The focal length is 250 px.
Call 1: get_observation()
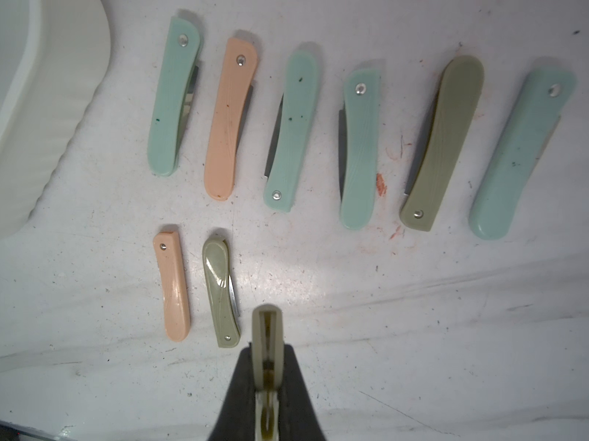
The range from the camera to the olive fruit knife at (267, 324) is 3.1 in.
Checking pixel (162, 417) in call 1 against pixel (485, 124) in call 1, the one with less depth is pixel (485, 124) in call 1.
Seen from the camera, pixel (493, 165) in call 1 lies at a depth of 6.8 in.
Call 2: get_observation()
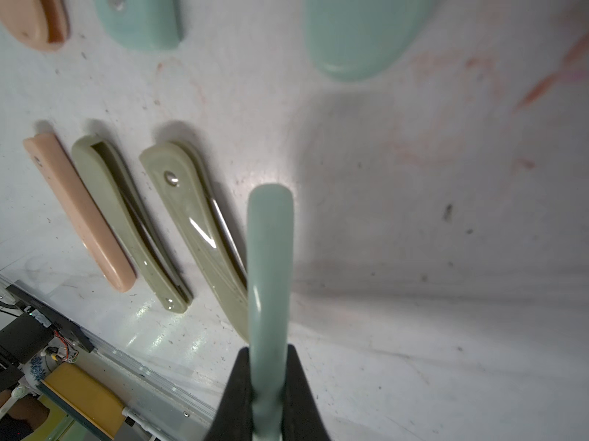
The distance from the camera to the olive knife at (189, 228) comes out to 3.6 in.
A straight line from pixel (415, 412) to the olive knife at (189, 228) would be 4.9 in long.
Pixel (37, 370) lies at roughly 22.9 in from the camera.
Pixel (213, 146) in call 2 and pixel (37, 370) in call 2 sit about 36.2 in from each other.
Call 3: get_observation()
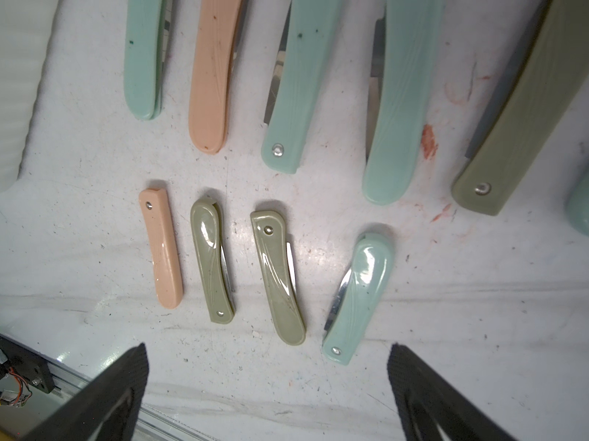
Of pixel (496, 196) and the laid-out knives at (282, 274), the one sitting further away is the laid-out knives at (282, 274).
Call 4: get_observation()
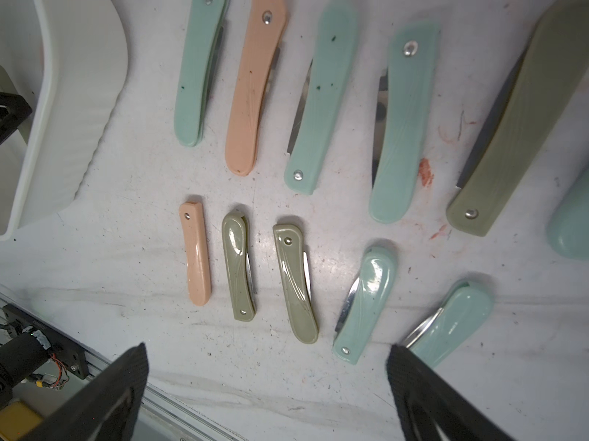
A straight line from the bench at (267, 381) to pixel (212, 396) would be 3.8 in long.
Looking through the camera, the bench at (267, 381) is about 10.1 in away.
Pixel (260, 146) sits 6.8 in from the camera.
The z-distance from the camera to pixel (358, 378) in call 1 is 9.1 in.
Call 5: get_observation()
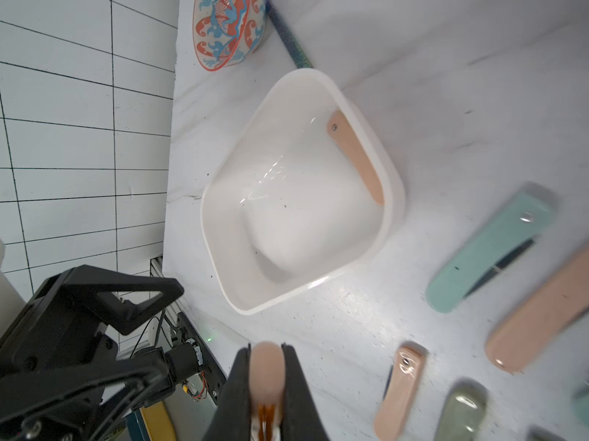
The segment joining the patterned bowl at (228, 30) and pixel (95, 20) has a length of 12.1 in.
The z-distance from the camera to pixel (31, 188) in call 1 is 6.7 in.
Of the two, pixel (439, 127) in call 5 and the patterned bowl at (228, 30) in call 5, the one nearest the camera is pixel (439, 127) in call 5.
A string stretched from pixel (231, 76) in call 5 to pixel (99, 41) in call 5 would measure 12.0 in.
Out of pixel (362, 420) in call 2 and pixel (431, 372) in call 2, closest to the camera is pixel (431, 372) in call 2.
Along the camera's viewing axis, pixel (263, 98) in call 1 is 6.7 in out.
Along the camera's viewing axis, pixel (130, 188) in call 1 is 7.4 in out.
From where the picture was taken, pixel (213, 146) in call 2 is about 3.1 in away.
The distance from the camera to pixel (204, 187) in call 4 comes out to 7.8 in.
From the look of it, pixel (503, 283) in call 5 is 7.6 in from the camera.
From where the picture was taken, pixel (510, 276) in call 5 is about 7.5 in away.
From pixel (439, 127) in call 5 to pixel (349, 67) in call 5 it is 4.0 in.
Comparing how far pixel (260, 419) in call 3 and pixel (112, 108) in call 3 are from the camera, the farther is pixel (260, 419) in call 3.
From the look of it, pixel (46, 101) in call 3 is 6.3 in from the camera.
